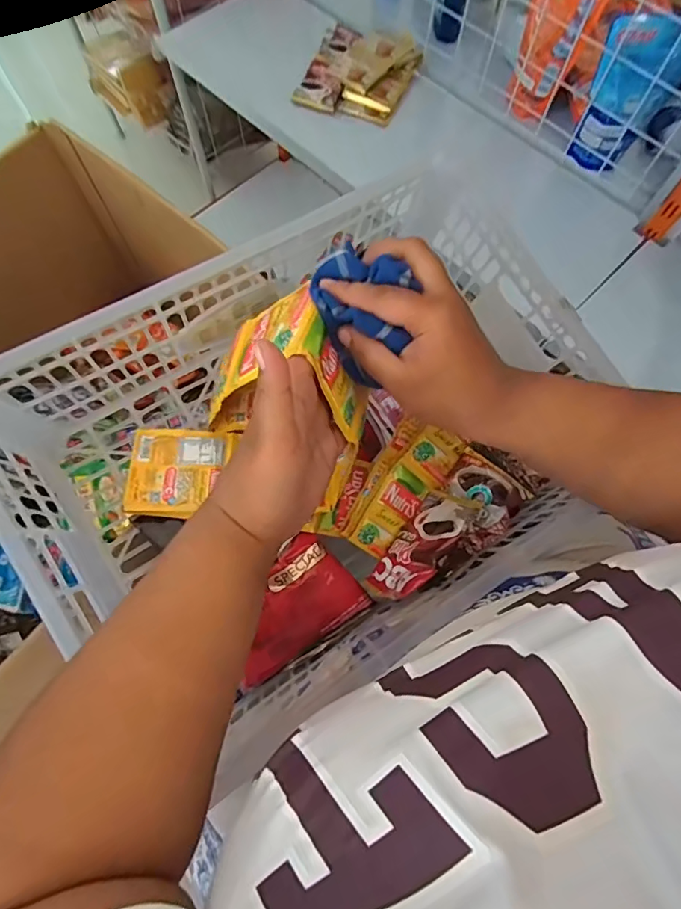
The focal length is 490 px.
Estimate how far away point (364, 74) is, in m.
0.822
